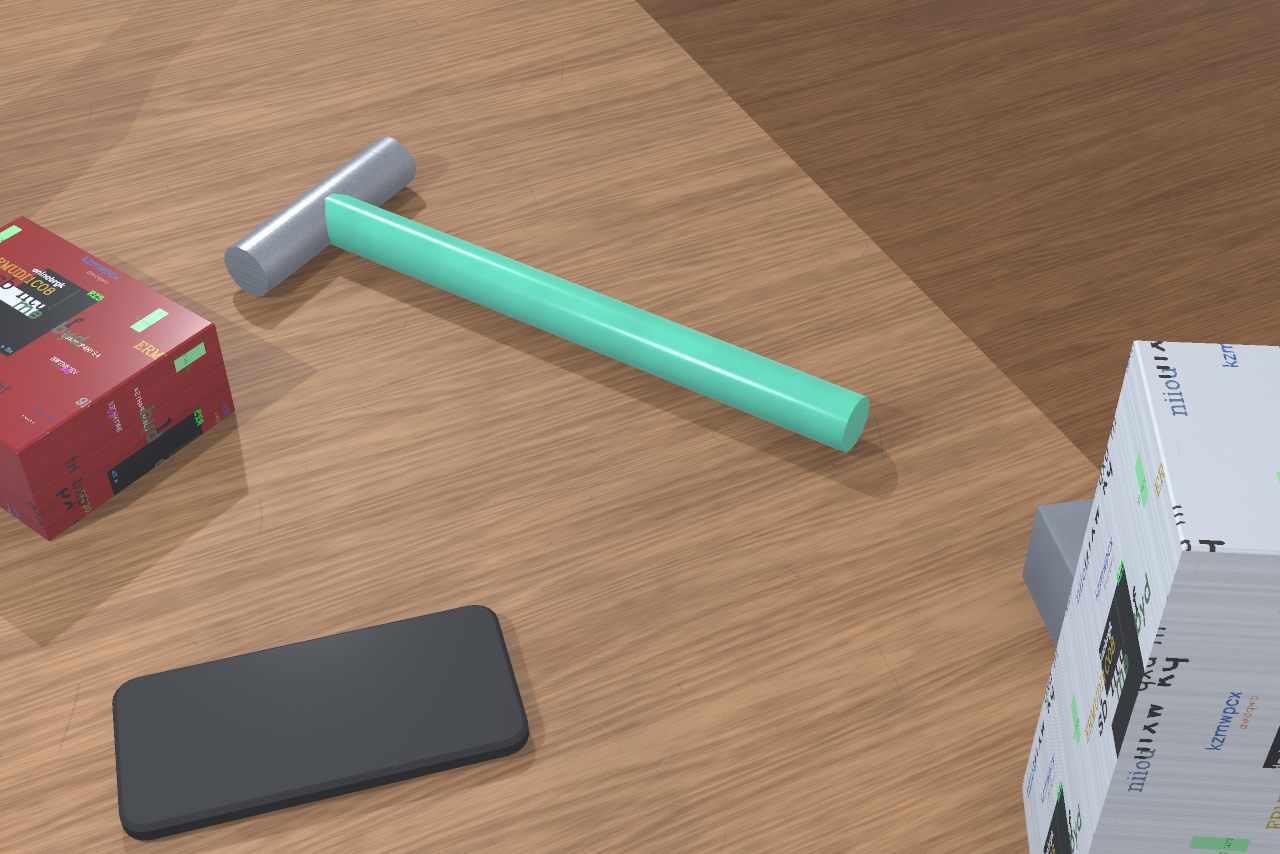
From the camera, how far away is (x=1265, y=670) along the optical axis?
1.314 feet

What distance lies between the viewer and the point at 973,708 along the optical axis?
0.590m

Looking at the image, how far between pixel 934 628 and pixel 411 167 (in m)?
0.368

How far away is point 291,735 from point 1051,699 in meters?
0.258

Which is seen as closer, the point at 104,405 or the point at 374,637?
the point at 374,637

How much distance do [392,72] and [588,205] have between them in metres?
0.173

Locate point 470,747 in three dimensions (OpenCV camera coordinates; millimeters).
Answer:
(-59, 111, 569)

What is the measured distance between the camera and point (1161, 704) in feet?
1.352

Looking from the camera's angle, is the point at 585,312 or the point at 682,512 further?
the point at 585,312

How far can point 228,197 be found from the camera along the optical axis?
83.2cm

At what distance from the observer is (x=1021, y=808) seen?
1.831 feet

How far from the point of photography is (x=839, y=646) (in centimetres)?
61.1

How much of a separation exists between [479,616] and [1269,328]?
5.898 feet

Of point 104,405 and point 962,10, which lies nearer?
point 104,405

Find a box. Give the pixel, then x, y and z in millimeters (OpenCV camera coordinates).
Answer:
(92, 379), at (-217, -19, 652)

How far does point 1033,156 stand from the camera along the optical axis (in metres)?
2.470

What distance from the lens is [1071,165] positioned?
2.451m

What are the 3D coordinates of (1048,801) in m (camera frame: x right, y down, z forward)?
(0.128, 0.118, 0.516)
